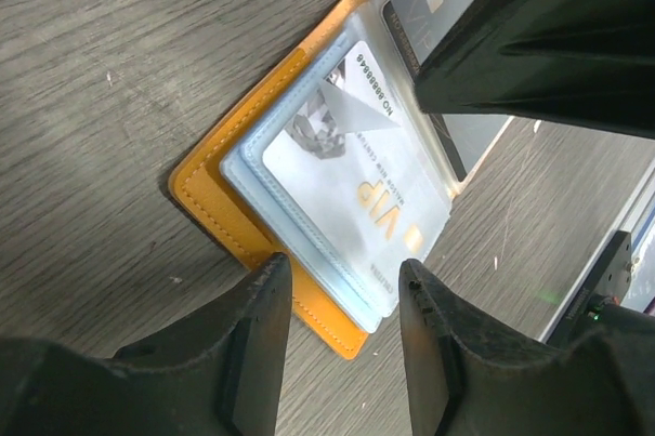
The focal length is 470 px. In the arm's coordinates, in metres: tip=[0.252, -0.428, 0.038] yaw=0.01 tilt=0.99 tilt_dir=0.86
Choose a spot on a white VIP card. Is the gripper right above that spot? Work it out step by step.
White VIP card: pixel (346, 180)
Spot straight below the gripper: (321, 257)
Gap right in the image ≈ 0.009 m
Gap up in the image ≈ 0.026 m
Image right, in the arm's axes = (cos(yaw), sin(yaw)) = (cos(0.01), sin(0.01)) = (1.000, 0.010)
Image up, in the arm's axes = (-sin(yaw), cos(yaw)) = (-0.010, 1.000)
Move = gap right × image right + gap up × image up = 0.009 × (1.000, 0.010) + 0.026 × (-0.010, 1.000) = (0.009, 0.026) m
Goal = tip + move = (0.252, -0.428) + (0.009, 0.026) = (0.261, -0.402) m
Length of the move = √(0.009² + 0.026²) = 0.028 m
Lined up (within 0.02 m)? 0.028 ≥ 0.02, so no
